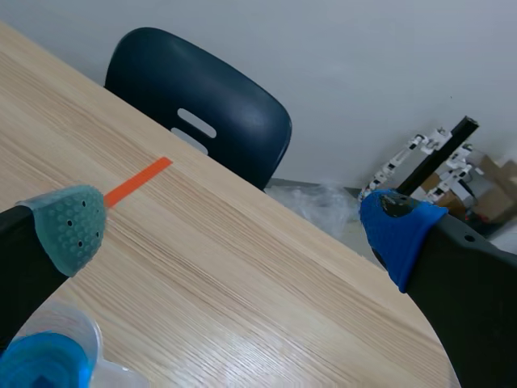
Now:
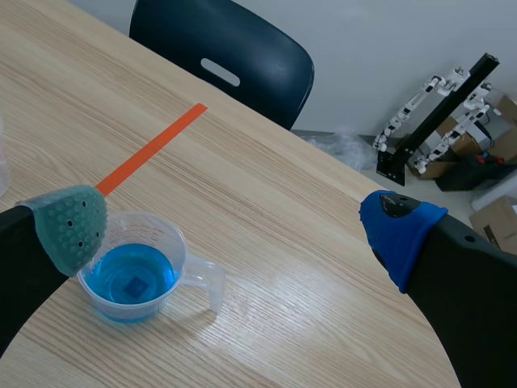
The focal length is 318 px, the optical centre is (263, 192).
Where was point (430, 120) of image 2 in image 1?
[415, 177]
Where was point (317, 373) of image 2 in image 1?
out of view
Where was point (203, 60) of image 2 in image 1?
[179, 109]
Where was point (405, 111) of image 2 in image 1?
[390, 166]
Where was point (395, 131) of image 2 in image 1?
[380, 185]
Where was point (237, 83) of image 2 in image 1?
[213, 135]
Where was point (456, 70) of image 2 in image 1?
[438, 130]
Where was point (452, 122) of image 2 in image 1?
[436, 179]
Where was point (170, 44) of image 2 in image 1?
[146, 92]
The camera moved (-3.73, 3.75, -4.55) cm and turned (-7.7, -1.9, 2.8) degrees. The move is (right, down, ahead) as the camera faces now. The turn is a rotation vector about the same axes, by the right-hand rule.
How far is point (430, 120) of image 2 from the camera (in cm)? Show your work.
In image 1: (415, 177)
Lens distortion: small
Corrected for the turn = (415, 177) rotated by (7.7, 1.9, -2.8) degrees = (429, 125)
Disparity in y = 125 - 120 = 5 px, too small to triangulate
Depth by eye ≈ 166.0 cm
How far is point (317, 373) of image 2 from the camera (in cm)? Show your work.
In image 1: out of view, so can't triangulate
Depth by eye ≈ 35.6 cm
